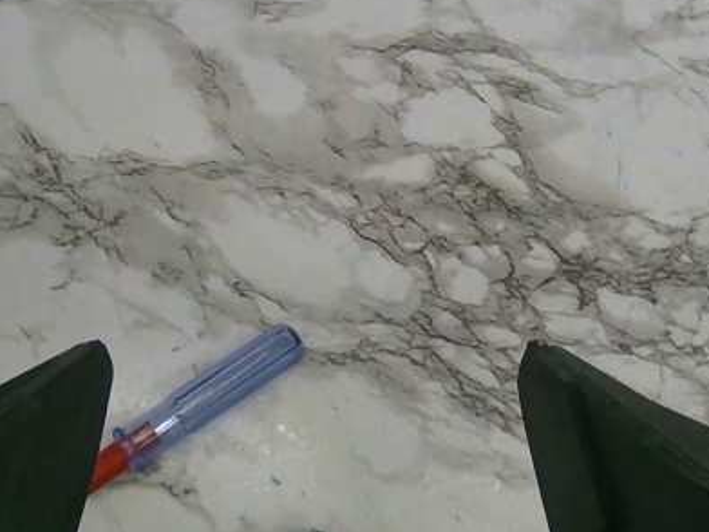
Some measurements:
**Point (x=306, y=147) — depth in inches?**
15.4

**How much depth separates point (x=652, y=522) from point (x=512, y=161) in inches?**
12.3

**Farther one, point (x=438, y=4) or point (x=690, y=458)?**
point (x=438, y=4)

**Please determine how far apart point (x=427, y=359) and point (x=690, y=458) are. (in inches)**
10.9

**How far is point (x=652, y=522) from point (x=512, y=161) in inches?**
13.0

